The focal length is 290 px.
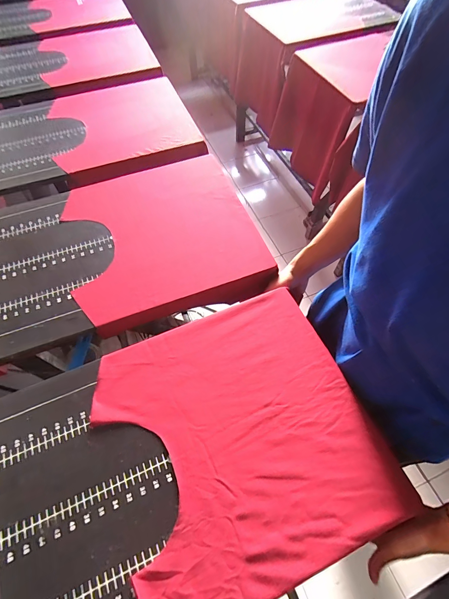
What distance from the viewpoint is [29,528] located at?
403 mm

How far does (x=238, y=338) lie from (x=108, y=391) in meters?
0.239

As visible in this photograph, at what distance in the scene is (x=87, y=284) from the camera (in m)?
0.602

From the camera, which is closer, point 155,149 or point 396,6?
point 155,149

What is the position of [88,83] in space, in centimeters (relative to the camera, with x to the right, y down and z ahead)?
(-49.3, -78.5, 106.7)

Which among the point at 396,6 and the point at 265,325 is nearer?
the point at 265,325

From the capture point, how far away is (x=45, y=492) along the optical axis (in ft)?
1.393

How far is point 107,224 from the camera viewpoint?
676mm

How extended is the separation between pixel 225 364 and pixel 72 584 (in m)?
0.347

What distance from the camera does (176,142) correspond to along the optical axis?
0.852 m

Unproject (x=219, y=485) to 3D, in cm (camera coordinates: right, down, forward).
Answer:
(-0.8, 26.9, 42.4)

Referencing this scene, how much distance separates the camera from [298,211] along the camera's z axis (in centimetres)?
185.4

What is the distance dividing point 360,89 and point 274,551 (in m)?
1.642

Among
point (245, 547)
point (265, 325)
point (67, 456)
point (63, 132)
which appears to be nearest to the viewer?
point (245, 547)

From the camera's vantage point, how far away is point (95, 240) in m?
0.665

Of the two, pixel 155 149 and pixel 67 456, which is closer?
pixel 67 456

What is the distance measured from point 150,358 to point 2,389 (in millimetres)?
478

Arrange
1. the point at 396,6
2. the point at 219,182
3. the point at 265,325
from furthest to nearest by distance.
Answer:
the point at 396,6, the point at 219,182, the point at 265,325

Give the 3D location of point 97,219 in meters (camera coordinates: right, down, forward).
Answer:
(-0.296, -0.186, 0.686)

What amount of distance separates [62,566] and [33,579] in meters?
0.035

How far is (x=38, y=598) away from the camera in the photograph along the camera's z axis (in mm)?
369

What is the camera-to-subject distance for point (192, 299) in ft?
1.976

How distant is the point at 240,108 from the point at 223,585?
2.490 meters
